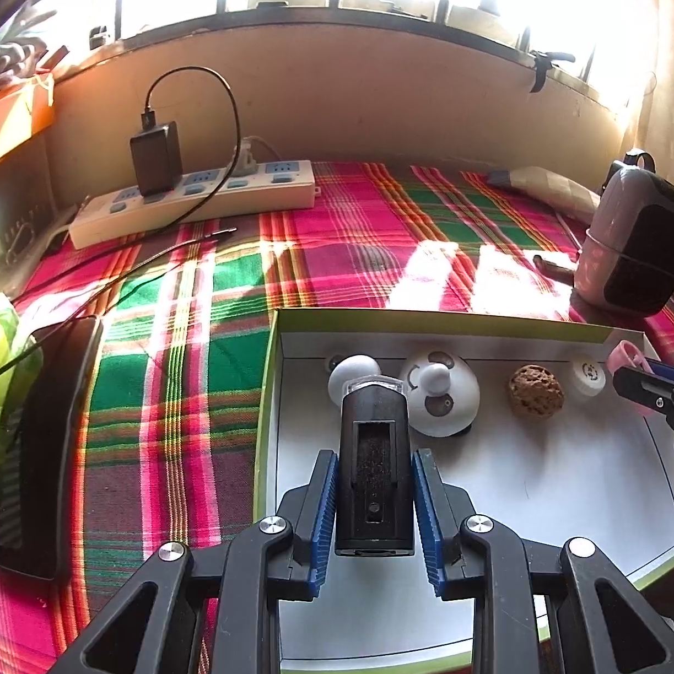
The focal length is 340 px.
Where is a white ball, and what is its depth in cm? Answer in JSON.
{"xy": [354, 370], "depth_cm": 14.5}
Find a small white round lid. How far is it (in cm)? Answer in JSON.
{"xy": [588, 376], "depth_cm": 17.0}
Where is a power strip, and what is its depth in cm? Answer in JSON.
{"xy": [192, 201], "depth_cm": 23.8}
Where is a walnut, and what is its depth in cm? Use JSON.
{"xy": [535, 389], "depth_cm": 15.2}
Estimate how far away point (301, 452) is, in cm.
14.4
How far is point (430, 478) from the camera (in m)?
0.098
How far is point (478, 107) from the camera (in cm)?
35.8
